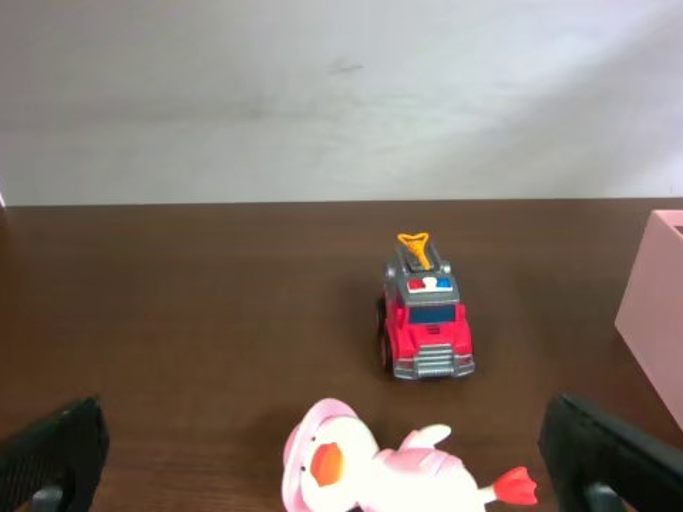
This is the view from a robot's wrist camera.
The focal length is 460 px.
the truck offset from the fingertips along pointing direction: 0.205 m
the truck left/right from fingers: right by 0.067 m
